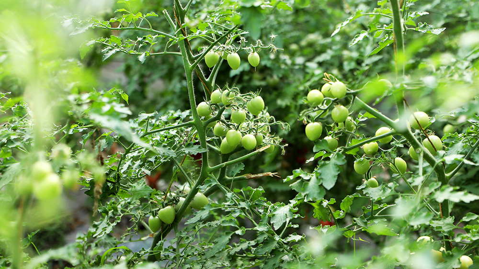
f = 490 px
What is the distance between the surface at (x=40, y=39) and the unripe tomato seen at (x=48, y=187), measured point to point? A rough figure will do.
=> about 6 inches
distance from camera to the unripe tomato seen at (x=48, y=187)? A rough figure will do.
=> about 19 inches
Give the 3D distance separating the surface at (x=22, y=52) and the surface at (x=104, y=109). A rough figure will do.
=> about 4 inches
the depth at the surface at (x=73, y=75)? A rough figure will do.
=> about 24 inches
